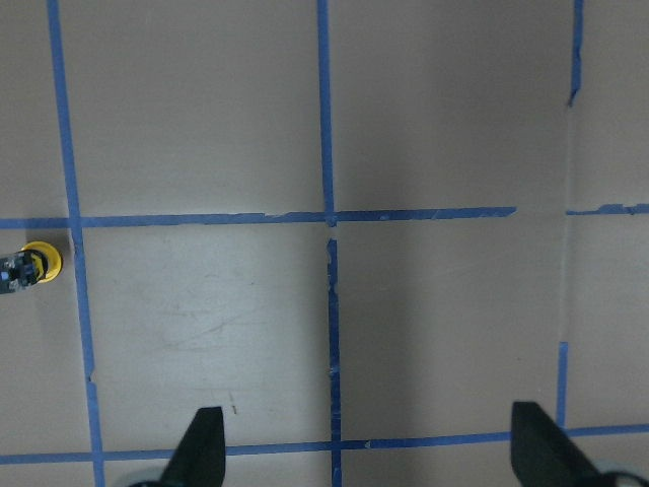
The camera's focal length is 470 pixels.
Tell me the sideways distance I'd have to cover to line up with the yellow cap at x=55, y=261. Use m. From here, 0.267 metres to the left.
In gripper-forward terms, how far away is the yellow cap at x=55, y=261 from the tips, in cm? Approximately 27.7 centimetres.
